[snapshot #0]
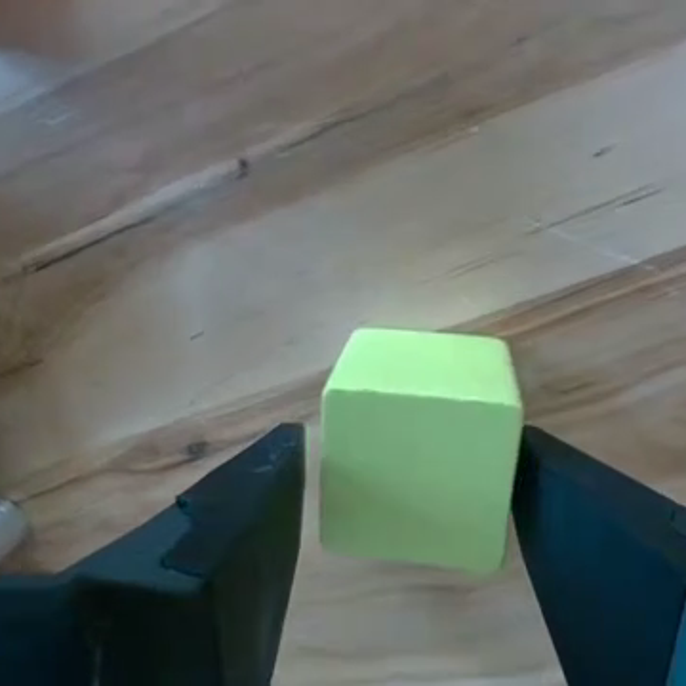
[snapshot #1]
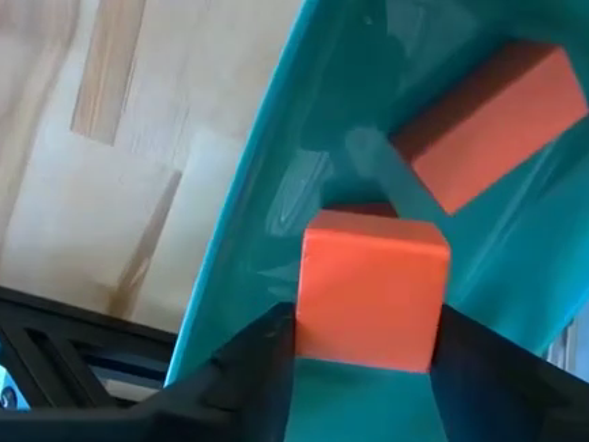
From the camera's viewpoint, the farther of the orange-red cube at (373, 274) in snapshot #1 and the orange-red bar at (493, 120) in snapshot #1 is the orange-red bar.
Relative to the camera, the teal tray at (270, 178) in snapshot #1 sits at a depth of 7.1 inches.
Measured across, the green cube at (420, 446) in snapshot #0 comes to 1.1 inches.
